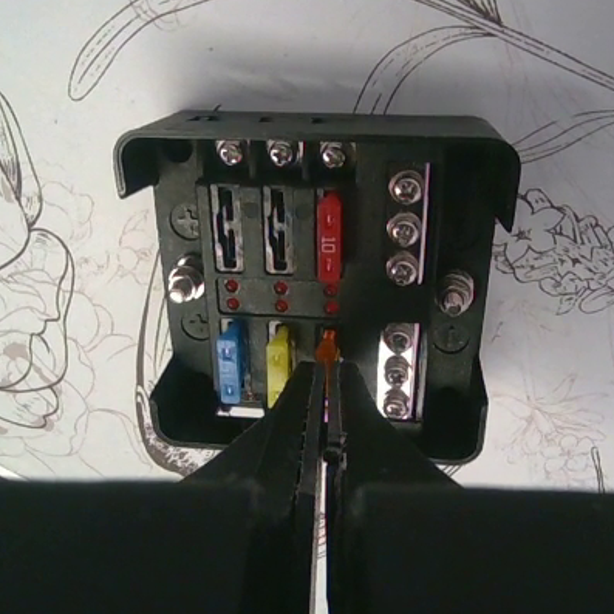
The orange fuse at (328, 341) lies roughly 1 centimetre from the fingertips.
